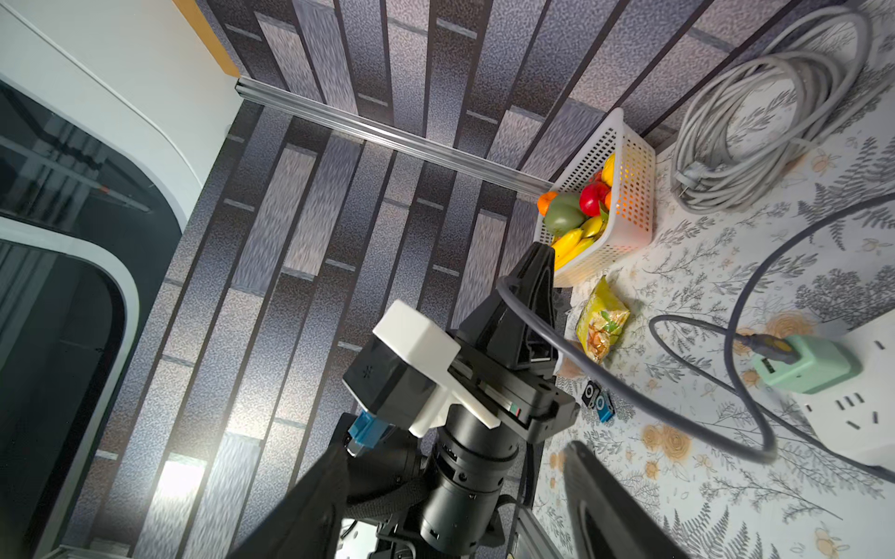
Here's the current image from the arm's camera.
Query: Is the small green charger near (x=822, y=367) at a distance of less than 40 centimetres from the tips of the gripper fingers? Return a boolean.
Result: true
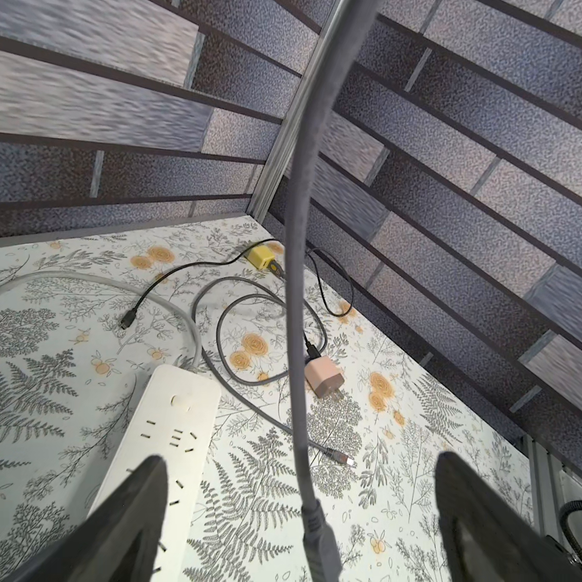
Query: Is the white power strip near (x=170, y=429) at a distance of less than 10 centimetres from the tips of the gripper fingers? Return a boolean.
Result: false
